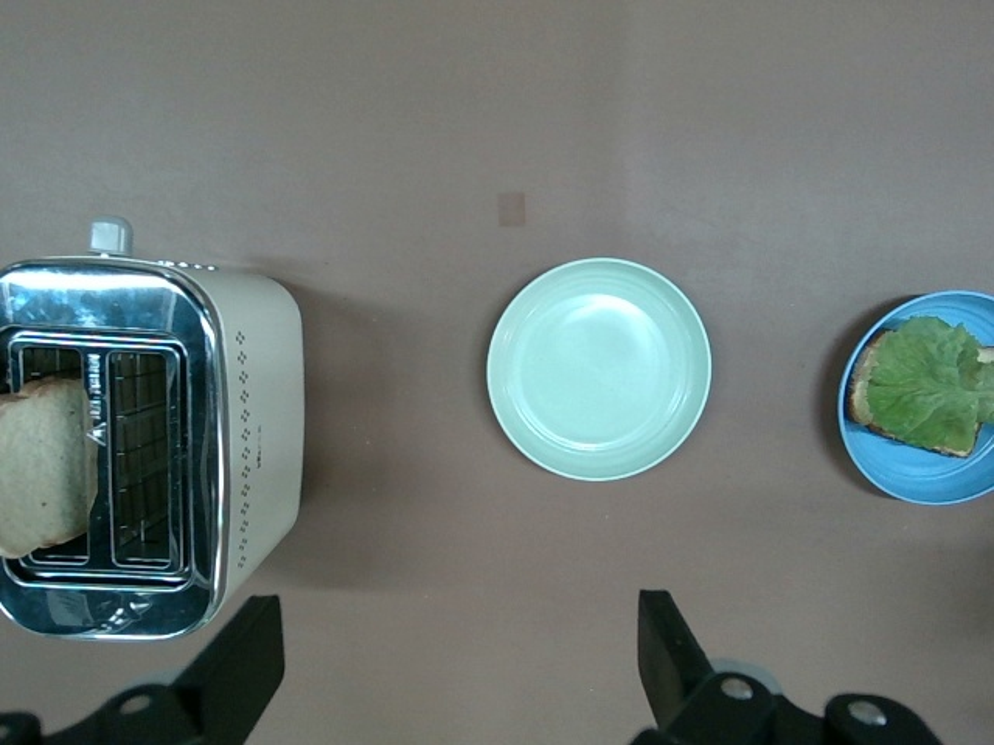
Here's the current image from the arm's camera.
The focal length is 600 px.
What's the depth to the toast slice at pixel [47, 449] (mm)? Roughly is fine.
366 millimeters
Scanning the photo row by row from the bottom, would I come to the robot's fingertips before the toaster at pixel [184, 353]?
yes
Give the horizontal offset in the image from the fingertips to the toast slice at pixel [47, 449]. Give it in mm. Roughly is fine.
269 millimeters left
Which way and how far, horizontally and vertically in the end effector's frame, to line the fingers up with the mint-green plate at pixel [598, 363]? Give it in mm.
97 millimeters right, 42 millimeters up
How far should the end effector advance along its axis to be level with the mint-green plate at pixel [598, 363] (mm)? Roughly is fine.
389 millimeters
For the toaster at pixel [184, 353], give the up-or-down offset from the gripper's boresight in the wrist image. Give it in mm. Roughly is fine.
60 millimeters up
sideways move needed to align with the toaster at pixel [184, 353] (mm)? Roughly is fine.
186 millimeters left
